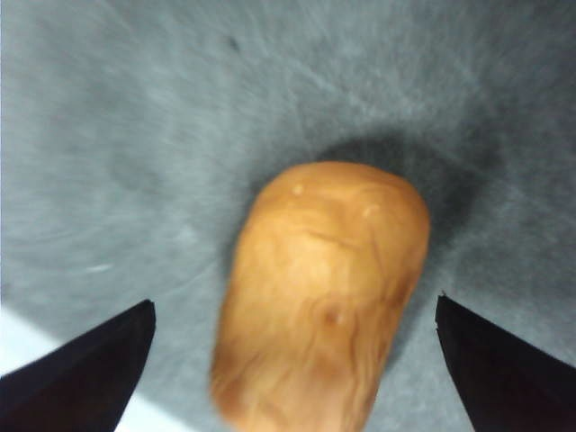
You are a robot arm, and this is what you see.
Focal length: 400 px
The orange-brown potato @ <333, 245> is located 41 mm from the end effector's fingertips.
